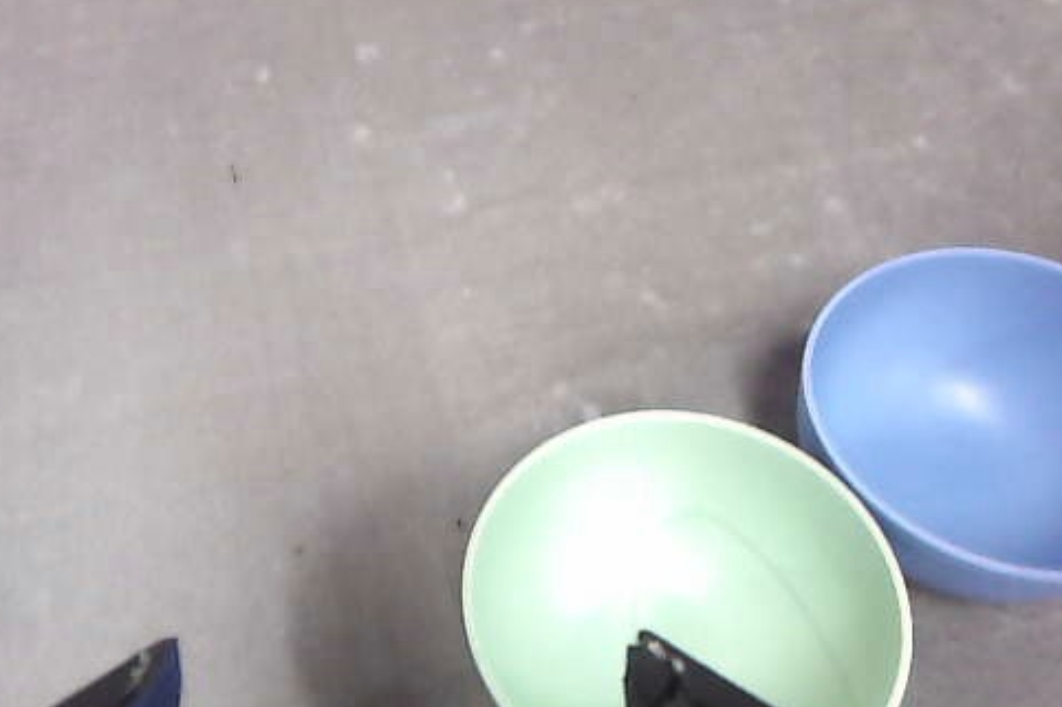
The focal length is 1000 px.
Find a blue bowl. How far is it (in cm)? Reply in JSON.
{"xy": [946, 404], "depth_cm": 45.1}
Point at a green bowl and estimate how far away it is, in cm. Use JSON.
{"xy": [690, 529], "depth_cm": 40.9}
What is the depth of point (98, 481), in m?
0.471
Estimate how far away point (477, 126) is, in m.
0.575
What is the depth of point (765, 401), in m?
0.465
